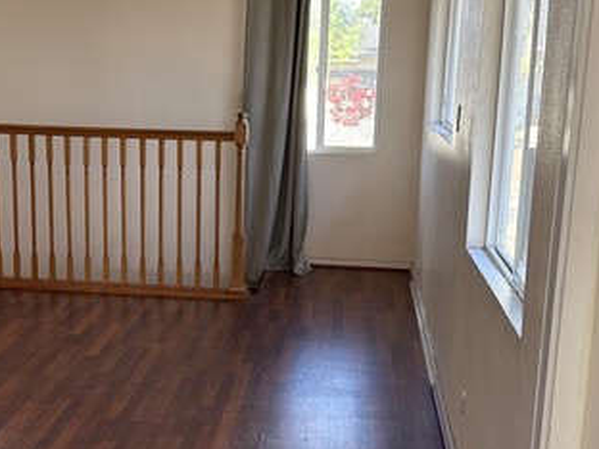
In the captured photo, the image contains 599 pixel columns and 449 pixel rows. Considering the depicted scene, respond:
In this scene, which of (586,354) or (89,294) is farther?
(89,294)

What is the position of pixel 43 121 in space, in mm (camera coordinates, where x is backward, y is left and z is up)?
(-6309, 1961, 786)

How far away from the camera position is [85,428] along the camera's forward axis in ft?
10.9

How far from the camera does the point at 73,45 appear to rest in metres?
6.19

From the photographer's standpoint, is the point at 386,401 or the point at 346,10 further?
the point at 346,10

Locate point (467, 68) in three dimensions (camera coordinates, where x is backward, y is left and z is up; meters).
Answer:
(-3.71, -0.71, 0.67)

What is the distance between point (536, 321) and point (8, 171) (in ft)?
16.8

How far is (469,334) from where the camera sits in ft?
10.0

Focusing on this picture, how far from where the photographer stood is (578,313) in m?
1.54

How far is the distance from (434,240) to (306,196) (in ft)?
5.89

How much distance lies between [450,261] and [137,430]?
5.03 feet

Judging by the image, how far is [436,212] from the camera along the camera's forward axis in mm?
4554

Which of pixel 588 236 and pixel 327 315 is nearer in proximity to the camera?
pixel 588 236

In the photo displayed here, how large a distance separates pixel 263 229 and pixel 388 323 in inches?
53.3

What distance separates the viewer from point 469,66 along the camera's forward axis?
363 centimetres

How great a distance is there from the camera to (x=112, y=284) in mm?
5362

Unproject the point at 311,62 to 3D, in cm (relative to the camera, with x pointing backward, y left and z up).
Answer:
(-618, -8, 117)

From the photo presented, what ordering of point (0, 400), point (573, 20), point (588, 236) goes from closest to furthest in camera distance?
point (588, 236), point (573, 20), point (0, 400)

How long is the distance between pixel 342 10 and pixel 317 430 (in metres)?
3.57

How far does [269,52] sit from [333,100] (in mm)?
621

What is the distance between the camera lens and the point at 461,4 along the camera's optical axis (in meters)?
4.42

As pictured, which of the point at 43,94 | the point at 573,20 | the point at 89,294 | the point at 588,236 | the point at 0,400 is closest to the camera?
the point at 588,236

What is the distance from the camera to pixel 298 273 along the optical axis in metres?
6.12
